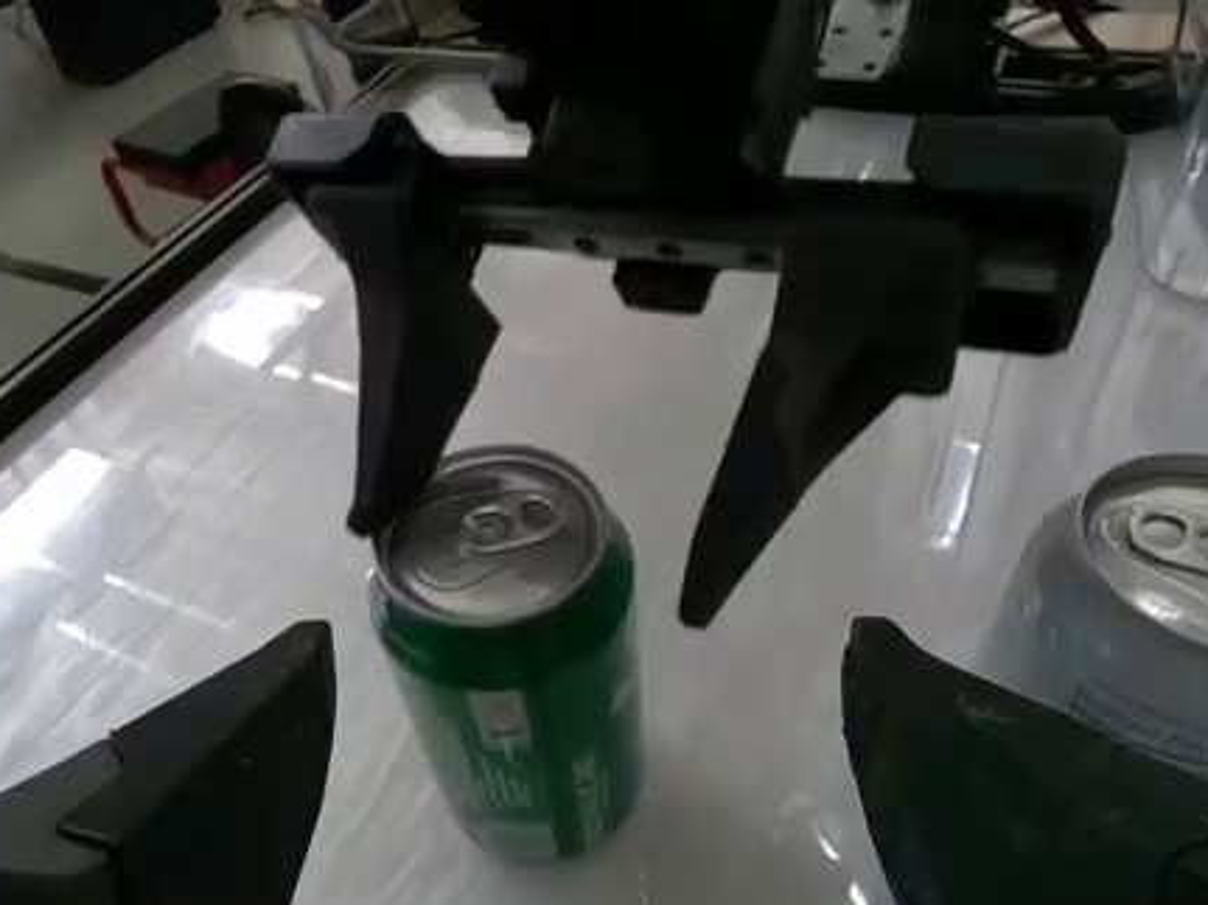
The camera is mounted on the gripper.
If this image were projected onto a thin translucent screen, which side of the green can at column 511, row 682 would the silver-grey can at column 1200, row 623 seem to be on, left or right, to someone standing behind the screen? left
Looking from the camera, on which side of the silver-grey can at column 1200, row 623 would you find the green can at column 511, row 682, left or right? left
